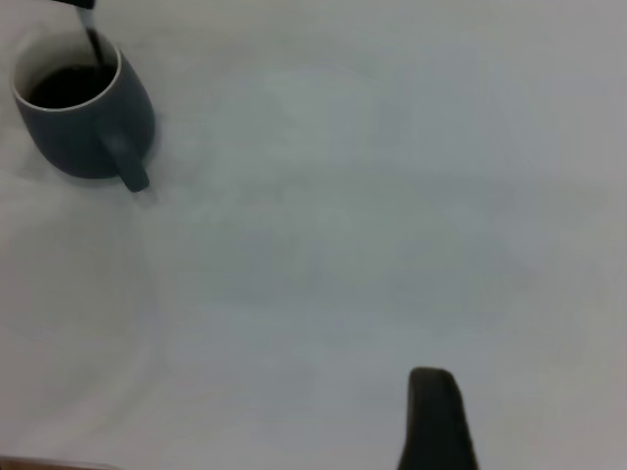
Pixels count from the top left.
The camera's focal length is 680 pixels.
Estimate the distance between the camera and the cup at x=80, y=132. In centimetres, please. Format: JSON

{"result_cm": 51.7}

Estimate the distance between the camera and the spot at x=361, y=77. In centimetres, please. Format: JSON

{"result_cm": 60.7}

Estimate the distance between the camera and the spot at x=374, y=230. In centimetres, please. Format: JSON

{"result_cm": 53.2}

